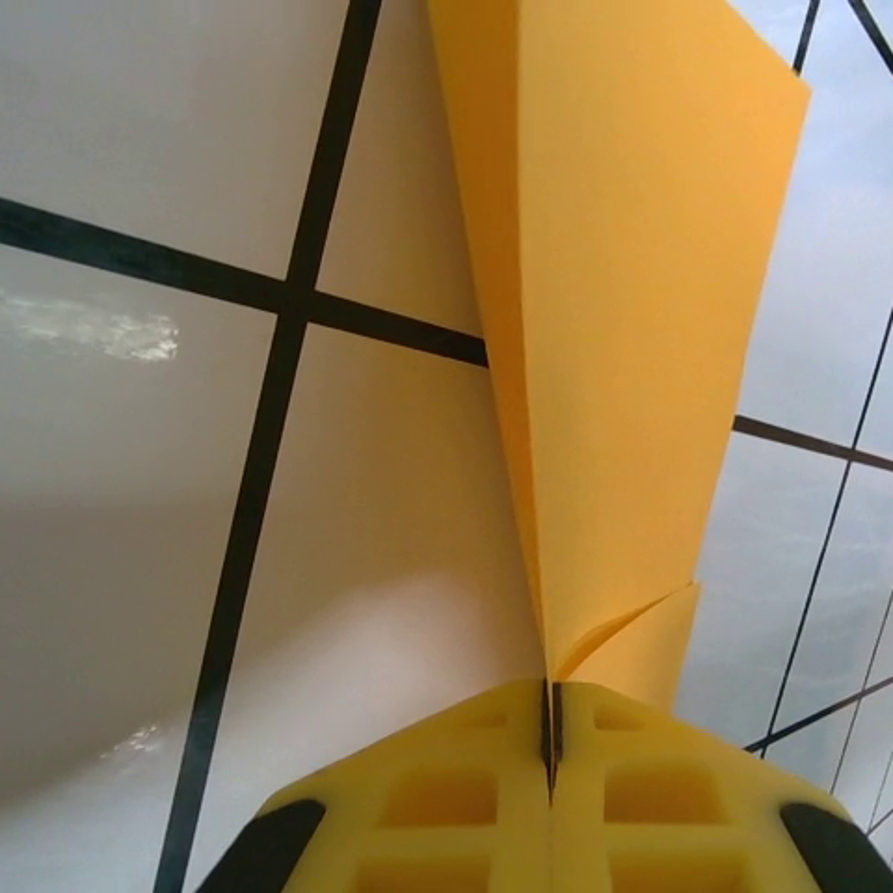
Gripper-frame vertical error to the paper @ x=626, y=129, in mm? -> up by 67 millimeters
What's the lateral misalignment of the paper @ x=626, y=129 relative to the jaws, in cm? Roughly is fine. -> 1 centimeter to the right
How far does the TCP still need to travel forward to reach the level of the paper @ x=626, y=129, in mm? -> roughly 51 millimeters
